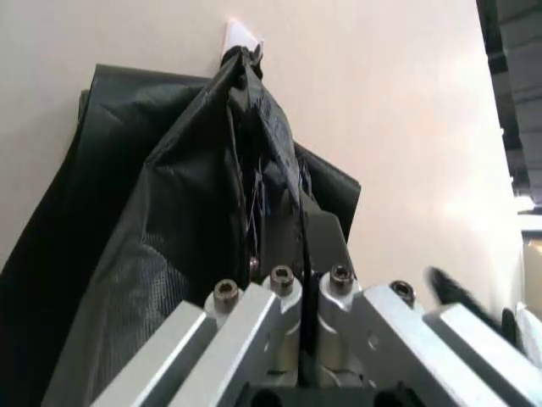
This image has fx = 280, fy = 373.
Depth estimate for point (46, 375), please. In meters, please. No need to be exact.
0.16 m
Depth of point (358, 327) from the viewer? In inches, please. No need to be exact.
3 in
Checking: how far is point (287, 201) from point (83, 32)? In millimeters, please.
208 mm
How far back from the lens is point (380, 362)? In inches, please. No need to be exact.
3 in
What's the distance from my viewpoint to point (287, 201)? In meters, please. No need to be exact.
0.13 m
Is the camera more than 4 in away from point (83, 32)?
yep
